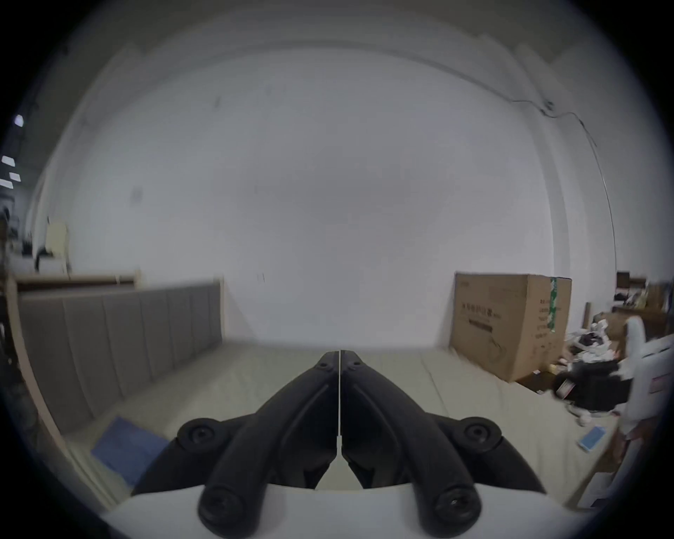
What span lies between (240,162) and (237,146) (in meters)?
0.160

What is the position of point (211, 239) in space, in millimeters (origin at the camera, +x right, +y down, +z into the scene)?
(-844, -207, 1161)

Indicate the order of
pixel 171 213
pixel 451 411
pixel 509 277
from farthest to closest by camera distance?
pixel 171 213 → pixel 509 277 → pixel 451 411

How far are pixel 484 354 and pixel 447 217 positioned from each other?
90.0 cm

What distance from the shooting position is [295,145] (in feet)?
3.843

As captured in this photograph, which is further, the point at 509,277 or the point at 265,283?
the point at 265,283

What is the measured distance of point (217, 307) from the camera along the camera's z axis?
3.444 feet

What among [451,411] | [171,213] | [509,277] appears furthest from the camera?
[171,213]

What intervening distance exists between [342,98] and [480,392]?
200.3 centimetres

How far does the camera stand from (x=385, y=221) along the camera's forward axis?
119.3 centimetres

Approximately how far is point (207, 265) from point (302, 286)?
0.676 metres

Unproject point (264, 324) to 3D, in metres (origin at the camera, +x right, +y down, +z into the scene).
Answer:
(-0.452, 0.337, 1.165)

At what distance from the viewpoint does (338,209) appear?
3.880ft

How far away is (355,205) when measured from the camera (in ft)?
3.891

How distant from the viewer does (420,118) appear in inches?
46.82

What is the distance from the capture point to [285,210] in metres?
1.173

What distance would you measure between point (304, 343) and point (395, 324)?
0.573 m

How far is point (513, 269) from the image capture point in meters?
1.193

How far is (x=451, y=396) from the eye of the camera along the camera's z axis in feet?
1.940

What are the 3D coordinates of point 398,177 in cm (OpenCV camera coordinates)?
(40.3, -61.6, 119.3)

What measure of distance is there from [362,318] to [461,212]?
1.018 meters

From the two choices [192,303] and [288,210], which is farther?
[288,210]

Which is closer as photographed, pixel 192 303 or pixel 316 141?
pixel 192 303
